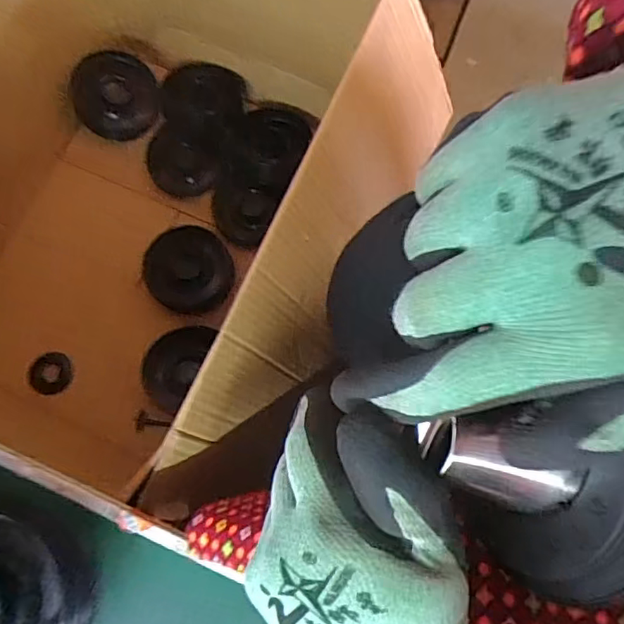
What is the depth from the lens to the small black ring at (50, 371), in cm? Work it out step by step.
Edge pixels: (27, 374), (73, 374)
Real span parallel to the image plane ≈ 6.7 cm
Span in the image = 73 - 27 = 46 px
Focal length ≈ 560 px
Depth = focal length · real span / span in the image = 560 · 6.7 / 46 = 81.6 cm
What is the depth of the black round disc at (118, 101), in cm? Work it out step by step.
Edge pixels: (113, 50), (113, 141)
Real span parallel to the image plane ≈ 13.9 cm
Span in the image = 141 - 50 = 91 px
Depth = focal length · real span / span in the image = 560 · 13.9 / 91 = 85.5 cm
